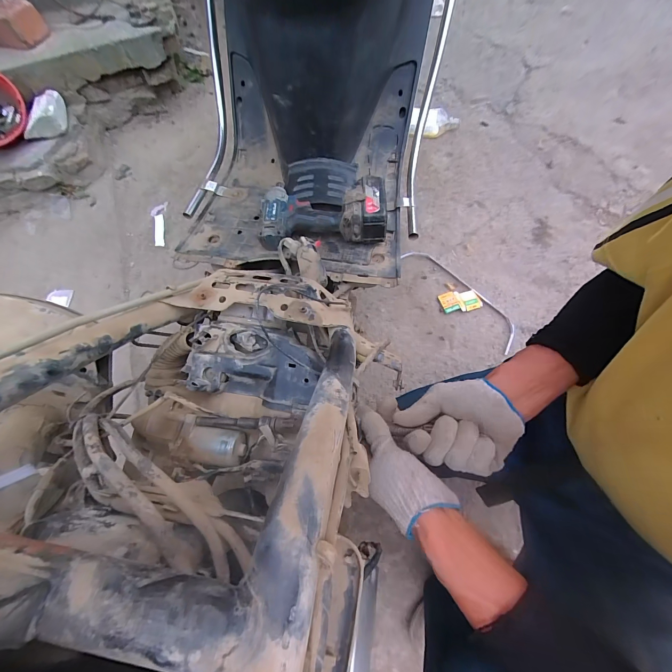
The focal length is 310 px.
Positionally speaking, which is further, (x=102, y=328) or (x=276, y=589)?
(x=102, y=328)

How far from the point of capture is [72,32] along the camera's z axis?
92.0cm

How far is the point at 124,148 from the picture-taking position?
108.1cm

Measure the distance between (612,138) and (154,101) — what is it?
163.6cm

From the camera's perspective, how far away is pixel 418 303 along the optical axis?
2.960ft

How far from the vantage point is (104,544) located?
234 mm

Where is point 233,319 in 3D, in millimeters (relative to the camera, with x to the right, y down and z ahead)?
(-160, -26, 487)

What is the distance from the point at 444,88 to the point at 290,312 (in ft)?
4.241

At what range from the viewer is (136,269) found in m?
0.954

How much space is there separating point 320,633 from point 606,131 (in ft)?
5.489

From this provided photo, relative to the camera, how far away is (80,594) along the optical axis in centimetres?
15.6

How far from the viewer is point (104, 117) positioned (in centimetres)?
105.8

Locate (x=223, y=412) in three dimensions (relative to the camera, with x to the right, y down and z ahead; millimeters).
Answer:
(-178, 120, 491)

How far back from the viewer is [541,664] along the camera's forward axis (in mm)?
270

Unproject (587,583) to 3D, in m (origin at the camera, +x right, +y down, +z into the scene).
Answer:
(0.277, 0.272, 0.343)

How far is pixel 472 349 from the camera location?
2.789 ft

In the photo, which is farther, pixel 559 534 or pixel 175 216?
pixel 175 216

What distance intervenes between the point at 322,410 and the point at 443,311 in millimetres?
707

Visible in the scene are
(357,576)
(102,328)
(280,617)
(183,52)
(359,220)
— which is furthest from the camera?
(183,52)

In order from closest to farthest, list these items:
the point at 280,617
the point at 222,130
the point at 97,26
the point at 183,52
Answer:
the point at 280,617 → the point at 222,130 → the point at 97,26 → the point at 183,52

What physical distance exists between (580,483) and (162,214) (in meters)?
1.203

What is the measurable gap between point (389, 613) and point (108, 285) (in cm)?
112.0

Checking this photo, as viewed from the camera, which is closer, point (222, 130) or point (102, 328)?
point (102, 328)
